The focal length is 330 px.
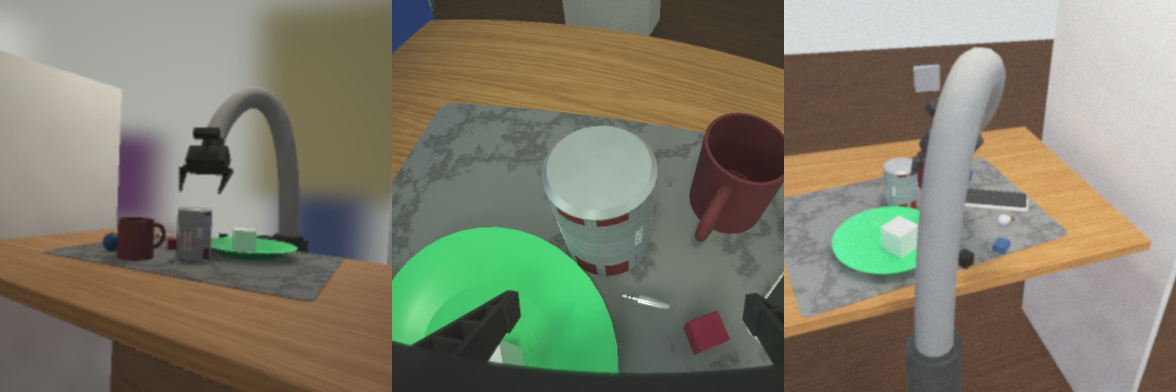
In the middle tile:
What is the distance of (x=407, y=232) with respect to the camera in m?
0.33

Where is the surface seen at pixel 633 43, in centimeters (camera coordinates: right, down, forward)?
(6.4, -23.3, 46.9)

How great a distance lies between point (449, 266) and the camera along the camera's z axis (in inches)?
11.28

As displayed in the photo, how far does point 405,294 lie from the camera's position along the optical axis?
0.889 ft

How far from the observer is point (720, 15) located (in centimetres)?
205.6

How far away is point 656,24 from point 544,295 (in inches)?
86.19

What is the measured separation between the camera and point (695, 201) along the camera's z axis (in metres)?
0.29

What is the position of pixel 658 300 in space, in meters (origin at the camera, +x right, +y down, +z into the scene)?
(0.055, 0.084, 0.257)

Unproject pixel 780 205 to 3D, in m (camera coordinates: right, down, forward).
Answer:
(0.192, 0.009, 0.297)

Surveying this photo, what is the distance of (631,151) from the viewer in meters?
0.21

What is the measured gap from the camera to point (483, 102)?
1.401 feet

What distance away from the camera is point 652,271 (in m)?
0.28

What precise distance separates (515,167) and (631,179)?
190mm

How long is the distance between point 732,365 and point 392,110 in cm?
54.5

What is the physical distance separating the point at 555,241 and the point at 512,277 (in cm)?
5.2

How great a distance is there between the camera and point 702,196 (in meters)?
0.27
